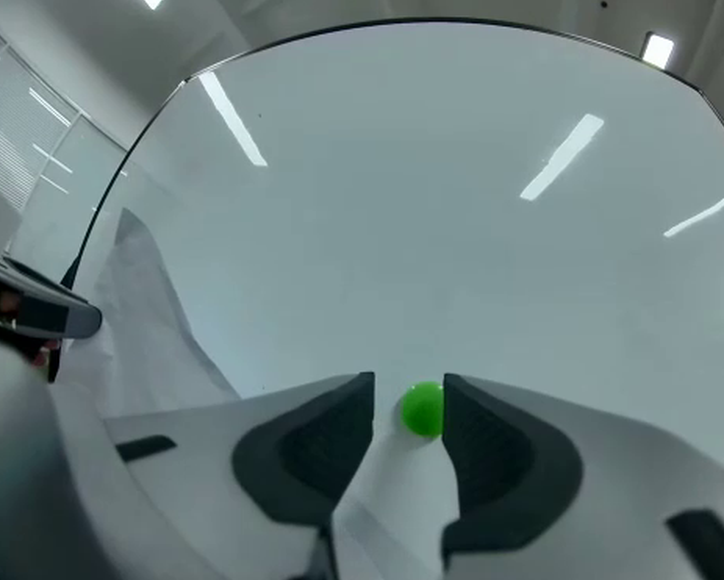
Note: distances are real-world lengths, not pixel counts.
The distance of point (252, 311) from point (496, 321) is about 18.3cm.
Ranking point (274, 349) and point (225, 153) by depth, the farther comes out as point (225, 153).
The straight-line distance between point (274, 349) and point (601, 279) is 25.6cm.
In this image, the depth of point (304, 94) is roughly 23.3cm.
